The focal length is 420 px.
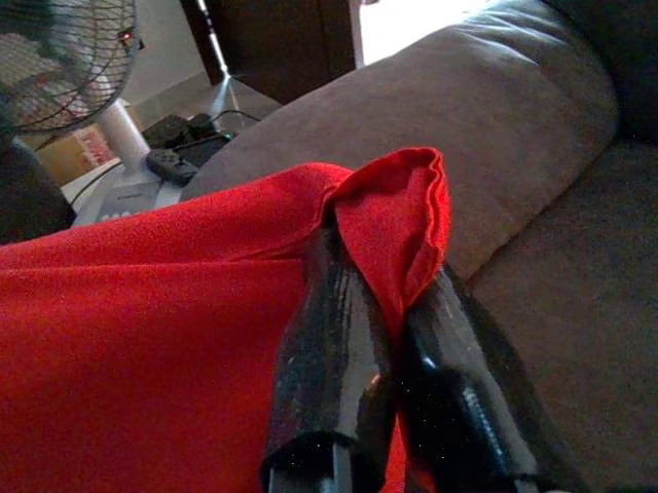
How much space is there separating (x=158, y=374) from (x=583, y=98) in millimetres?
547

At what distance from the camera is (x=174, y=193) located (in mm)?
689

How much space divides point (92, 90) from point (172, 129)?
35.4 cm

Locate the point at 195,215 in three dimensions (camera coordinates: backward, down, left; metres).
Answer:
(-0.115, -0.007, 0.037)

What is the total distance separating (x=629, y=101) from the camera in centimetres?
51.3

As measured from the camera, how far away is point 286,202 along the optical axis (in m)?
0.109

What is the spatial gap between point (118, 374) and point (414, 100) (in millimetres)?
396

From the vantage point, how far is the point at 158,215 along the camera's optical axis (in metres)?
0.119

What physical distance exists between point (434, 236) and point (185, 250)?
70 mm

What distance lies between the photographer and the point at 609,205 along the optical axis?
1.529ft

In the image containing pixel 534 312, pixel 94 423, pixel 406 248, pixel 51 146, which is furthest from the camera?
pixel 51 146

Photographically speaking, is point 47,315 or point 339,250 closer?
point 339,250

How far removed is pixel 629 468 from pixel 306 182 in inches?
13.20

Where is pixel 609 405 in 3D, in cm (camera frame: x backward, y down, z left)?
(-31.8, 12.7, -21.6)

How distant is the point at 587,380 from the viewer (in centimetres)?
33.3

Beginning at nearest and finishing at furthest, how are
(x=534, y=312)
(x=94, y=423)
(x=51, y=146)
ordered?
(x=94, y=423) → (x=534, y=312) → (x=51, y=146)

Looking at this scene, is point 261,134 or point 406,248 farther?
point 261,134

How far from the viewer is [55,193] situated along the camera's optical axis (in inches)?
32.46

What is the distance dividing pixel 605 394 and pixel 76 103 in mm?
613

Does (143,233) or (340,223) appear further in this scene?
(143,233)

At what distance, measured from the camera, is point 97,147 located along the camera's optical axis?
90.1 cm

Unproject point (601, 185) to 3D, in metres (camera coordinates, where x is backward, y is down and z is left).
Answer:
(-0.493, -0.067, -0.325)

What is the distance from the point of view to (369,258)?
0.069 metres
